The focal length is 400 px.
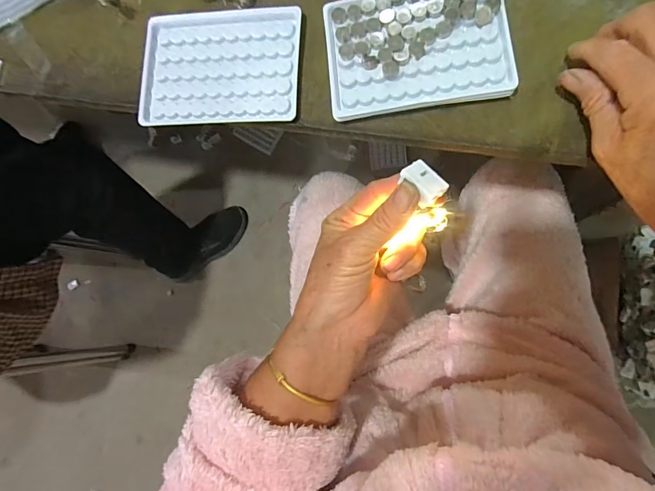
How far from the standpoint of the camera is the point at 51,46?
0.37 meters

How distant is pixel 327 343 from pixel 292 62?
215 millimetres

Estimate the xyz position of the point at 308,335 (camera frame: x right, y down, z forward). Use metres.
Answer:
(-0.012, 0.061, 0.268)

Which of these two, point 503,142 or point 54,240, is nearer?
point 503,142

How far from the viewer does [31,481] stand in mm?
1109

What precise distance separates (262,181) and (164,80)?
0.75 meters

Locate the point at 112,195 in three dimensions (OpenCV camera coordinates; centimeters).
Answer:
(-44.6, -10.3, 86.0)

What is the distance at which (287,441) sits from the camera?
263mm

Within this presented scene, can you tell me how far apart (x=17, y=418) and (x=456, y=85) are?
1393 millimetres

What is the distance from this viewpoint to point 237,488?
0.879 feet

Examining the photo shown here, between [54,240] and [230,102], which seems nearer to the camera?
[230,102]

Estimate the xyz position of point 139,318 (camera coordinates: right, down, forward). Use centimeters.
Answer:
(-49.1, 19.1, 107.7)

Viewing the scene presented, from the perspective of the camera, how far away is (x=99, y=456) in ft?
3.49

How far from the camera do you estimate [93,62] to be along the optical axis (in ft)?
1.20

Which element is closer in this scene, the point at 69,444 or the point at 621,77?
the point at 621,77

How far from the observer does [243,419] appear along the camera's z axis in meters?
0.27

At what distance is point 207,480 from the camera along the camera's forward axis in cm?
26.9

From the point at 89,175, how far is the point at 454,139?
0.79 m

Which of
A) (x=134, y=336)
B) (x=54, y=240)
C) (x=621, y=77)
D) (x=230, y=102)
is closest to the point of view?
(x=621, y=77)

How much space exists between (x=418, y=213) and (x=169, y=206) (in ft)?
3.32

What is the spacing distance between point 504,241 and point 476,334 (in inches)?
4.83

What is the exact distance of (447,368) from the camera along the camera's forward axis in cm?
40.2

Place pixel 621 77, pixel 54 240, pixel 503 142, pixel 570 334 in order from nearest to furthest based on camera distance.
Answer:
pixel 621 77, pixel 503 142, pixel 570 334, pixel 54 240
